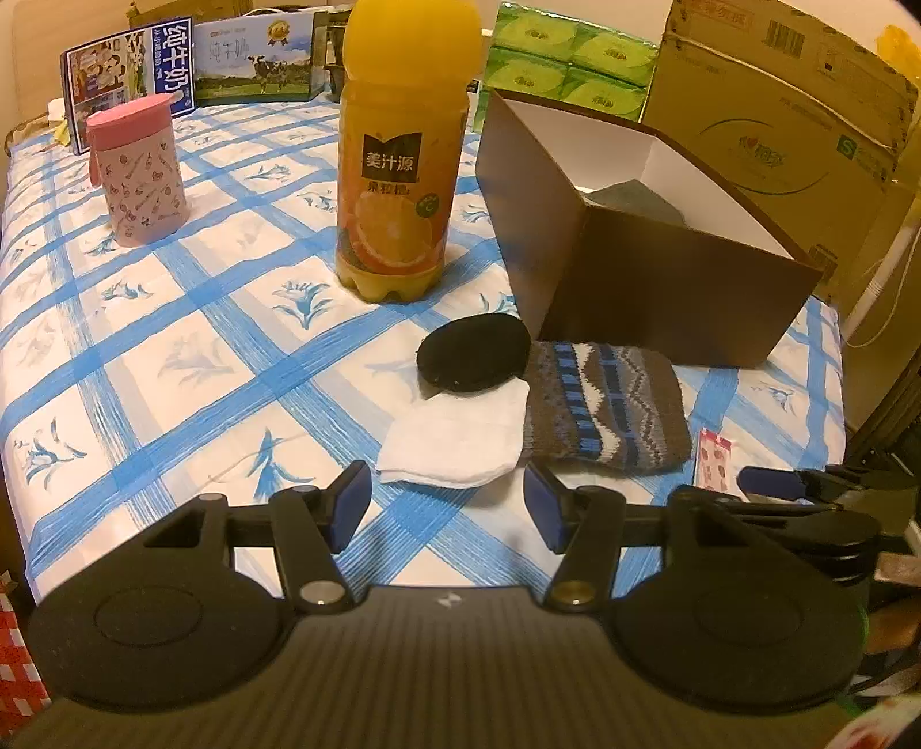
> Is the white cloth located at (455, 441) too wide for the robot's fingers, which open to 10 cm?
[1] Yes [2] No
[2]
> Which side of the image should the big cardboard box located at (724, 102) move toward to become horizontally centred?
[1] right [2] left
[2]
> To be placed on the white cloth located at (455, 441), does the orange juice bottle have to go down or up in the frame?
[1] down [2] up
[1]
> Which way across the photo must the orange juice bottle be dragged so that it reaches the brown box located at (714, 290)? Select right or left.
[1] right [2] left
[1]
